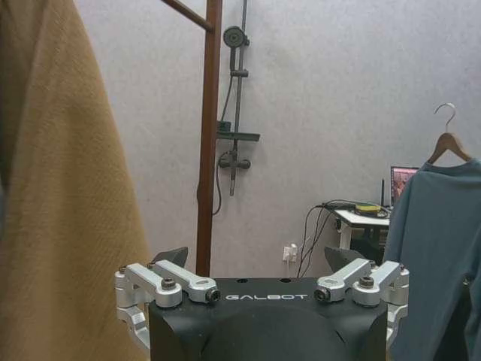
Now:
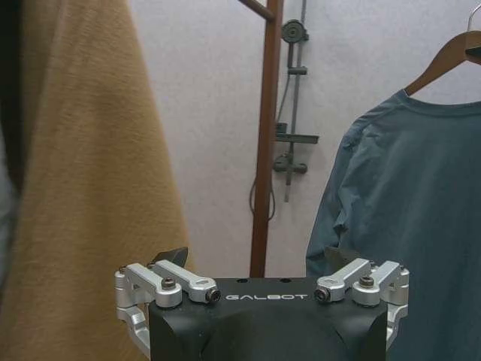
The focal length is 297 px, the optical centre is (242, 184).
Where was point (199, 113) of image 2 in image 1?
[145, 111]
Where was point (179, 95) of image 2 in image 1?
[125, 93]
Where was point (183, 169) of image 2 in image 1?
[130, 166]
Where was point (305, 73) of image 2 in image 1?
[246, 75]
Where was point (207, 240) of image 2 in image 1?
[156, 235]
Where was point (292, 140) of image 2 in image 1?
[236, 137]
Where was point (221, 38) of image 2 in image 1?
[166, 38]
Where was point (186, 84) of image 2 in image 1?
[131, 82]
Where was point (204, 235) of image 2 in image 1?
[153, 231]
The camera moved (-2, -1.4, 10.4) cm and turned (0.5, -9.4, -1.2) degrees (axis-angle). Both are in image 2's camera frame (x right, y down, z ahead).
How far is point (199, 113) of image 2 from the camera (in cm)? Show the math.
Same point in image 1: (145, 111)
Lens distortion: small
With the camera's turn undone = (145, 111) rotated by (-0.5, 9.4, 1.2) degrees = (198, 115)
Disparity in y = 115 - 113 = 2 px, too small to triangulate
Depth ≈ 179.1 cm
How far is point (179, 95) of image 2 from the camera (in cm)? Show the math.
Same point in image 1: (125, 93)
Lens distortion: small
With the camera's turn undone = (125, 93) rotated by (-0.5, 9.4, 1.2) degrees = (180, 98)
Disparity in y = 98 - 95 = 3 px, too small to triangulate
Depth ≈ 179.9 cm
